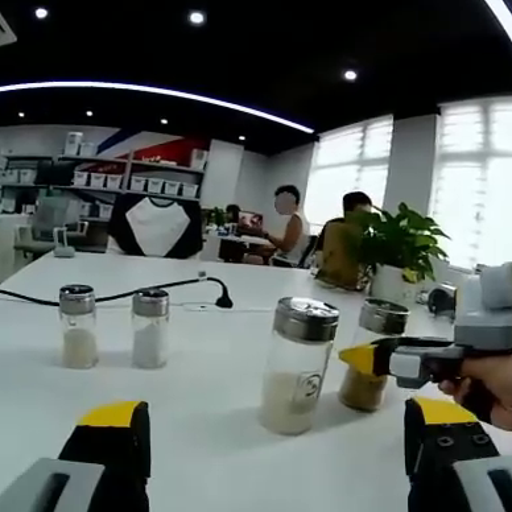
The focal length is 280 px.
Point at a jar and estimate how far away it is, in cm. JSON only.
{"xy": [304, 321], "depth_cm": 21.1}
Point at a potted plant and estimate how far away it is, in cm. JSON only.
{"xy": [395, 246], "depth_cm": 90.3}
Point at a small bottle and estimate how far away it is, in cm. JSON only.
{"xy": [75, 297], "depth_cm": 23.1}
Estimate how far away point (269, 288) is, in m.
0.827
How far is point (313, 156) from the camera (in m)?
4.247
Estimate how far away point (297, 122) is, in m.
3.624
